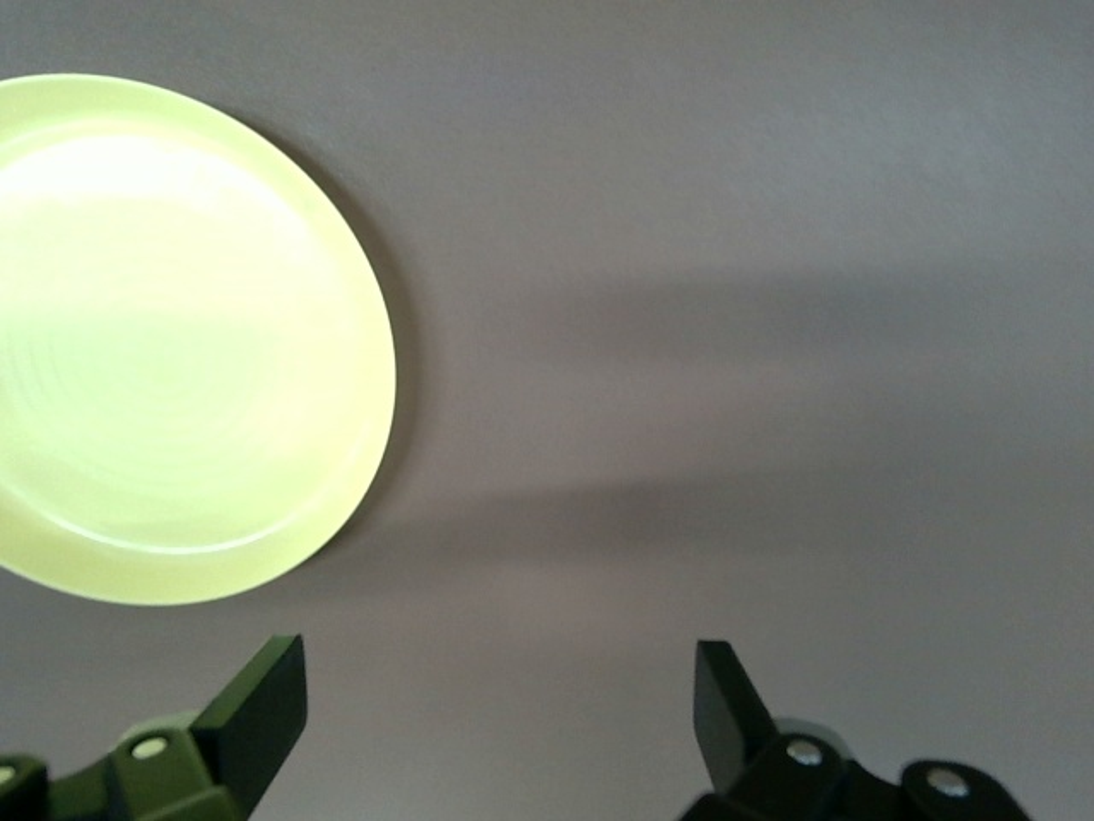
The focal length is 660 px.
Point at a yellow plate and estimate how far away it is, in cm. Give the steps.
Pixel: (199, 354)
Edge pixels: (197, 103), (197, 599)
Apparent size = 599 - 103 = 496 px
Actual size ≈ 18.1 cm
Distance = focal length * actual size / apparent size = 660 * 18.1 / 496 = 24.1 cm
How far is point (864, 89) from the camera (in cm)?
24.2
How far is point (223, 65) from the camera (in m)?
0.226
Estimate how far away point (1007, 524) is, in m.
0.290
